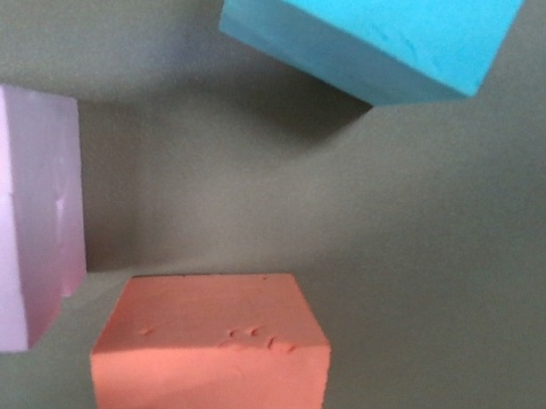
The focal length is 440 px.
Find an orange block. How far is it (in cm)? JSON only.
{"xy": [211, 362], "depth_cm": 11.5}
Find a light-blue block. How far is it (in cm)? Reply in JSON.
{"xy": [393, 43], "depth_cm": 9.7}
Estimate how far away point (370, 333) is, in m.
0.182
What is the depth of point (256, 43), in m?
0.140
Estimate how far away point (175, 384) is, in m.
0.116
